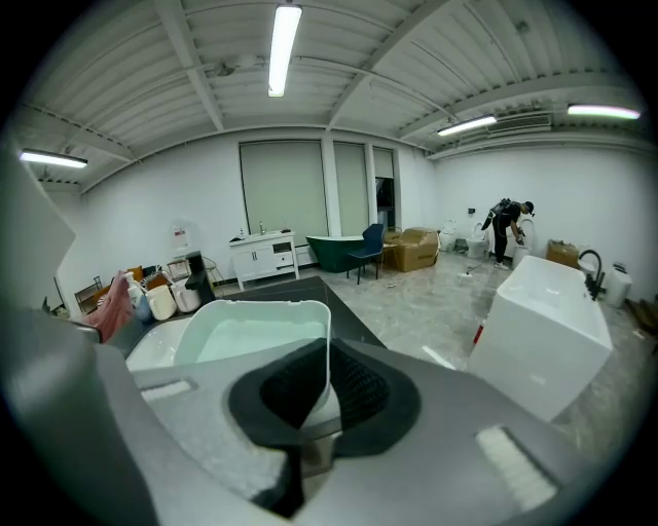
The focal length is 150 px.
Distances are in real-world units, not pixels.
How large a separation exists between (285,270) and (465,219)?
14.495ft

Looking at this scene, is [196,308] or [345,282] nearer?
[196,308]

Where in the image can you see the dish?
(247, 335)

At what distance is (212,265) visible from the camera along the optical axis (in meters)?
2.415

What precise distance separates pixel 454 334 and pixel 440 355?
30.9 centimetres

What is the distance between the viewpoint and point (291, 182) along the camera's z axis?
2.732 m

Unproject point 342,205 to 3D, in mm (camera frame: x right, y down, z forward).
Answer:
(265, -1211, 3191)

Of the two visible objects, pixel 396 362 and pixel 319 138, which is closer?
pixel 396 362

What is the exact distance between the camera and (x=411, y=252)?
92.25 inches

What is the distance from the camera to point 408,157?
3.319m

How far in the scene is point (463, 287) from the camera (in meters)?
1.730

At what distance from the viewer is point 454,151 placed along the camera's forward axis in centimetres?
271.4

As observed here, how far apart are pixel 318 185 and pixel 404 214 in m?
2.246

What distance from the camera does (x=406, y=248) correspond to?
7.520 feet

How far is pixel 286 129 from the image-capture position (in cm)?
235.1

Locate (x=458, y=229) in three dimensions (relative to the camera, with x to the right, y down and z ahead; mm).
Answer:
(3392, -881, 3405)

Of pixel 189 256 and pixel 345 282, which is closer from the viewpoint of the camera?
pixel 189 256

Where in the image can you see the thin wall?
(326,354)

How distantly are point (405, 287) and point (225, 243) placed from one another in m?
2.994
